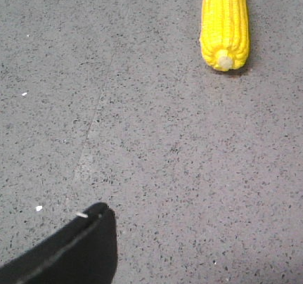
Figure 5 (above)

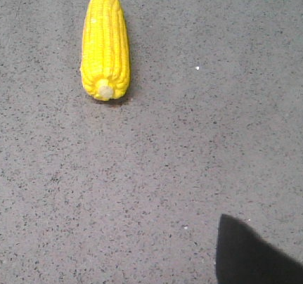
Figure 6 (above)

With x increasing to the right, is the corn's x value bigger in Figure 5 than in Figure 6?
Yes
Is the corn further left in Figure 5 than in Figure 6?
No
